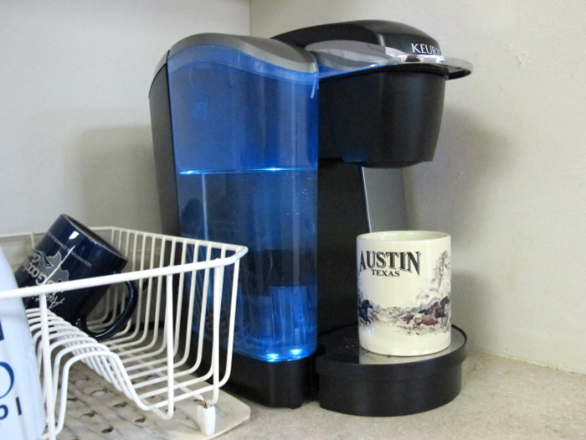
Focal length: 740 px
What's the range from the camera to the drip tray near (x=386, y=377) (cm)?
About 59.0 centimetres
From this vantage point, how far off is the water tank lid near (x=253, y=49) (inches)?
About 23.3 inches
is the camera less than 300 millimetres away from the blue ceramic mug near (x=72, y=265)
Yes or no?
No
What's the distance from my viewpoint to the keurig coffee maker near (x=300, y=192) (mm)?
About 612 millimetres
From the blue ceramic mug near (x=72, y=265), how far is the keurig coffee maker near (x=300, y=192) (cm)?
About 20.8 centimetres
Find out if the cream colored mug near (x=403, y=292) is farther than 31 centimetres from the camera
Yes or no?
Yes
